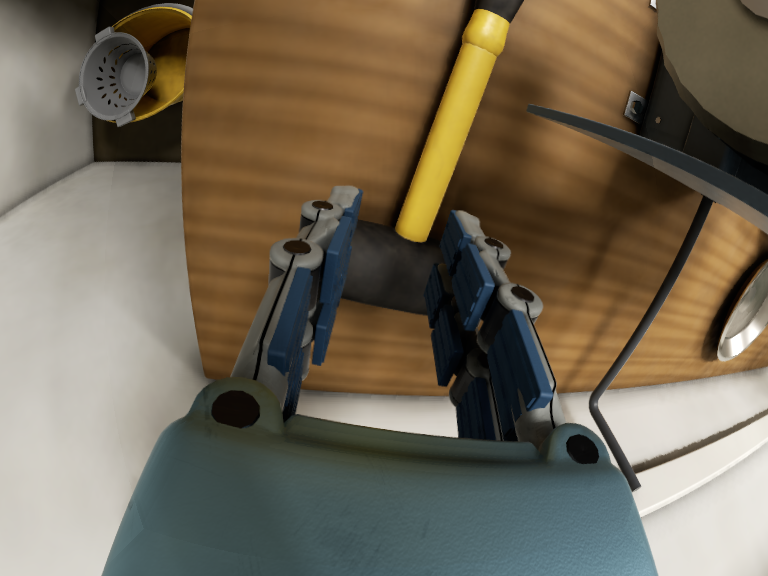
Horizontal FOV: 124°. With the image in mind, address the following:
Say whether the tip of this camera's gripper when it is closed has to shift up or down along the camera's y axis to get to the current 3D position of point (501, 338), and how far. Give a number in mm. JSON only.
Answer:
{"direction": "down", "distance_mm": 23}

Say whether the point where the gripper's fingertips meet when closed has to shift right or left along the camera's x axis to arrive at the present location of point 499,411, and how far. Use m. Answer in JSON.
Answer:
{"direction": "right", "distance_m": 0.025}

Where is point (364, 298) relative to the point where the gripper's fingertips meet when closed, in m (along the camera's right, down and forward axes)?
(-0.018, 0.016, 0.089)

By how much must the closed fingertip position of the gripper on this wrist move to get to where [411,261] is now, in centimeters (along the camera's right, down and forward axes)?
(1.3, -0.8, 8.2)

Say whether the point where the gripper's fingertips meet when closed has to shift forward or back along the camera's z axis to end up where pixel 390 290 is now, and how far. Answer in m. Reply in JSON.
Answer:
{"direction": "forward", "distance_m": 0.084}

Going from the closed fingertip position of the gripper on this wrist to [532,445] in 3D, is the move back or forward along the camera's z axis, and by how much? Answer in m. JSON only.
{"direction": "back", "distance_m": 0.089}

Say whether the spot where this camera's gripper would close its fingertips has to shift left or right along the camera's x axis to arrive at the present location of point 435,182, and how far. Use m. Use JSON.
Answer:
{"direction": "right", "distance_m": 0.028}

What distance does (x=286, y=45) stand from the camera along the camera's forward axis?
18.8cm

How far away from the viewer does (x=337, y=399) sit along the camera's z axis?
0.366 metres

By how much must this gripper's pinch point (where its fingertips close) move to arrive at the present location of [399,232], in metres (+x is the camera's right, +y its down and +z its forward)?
(0.006, -0.028, 0.089)

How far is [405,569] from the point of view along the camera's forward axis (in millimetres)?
33

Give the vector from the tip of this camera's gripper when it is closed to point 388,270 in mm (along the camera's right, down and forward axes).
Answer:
(-2, -2, 78)

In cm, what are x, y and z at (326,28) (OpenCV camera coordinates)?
(-3.7, -16.7, 18.5)

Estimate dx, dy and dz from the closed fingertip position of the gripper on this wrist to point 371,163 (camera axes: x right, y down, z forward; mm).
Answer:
(-14, -79, 92)

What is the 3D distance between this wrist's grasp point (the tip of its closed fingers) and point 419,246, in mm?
93

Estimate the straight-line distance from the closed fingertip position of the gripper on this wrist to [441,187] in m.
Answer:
0.098

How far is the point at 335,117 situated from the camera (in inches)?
8.65

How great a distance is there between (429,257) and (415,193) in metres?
0.044

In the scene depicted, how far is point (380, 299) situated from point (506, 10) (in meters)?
0.209
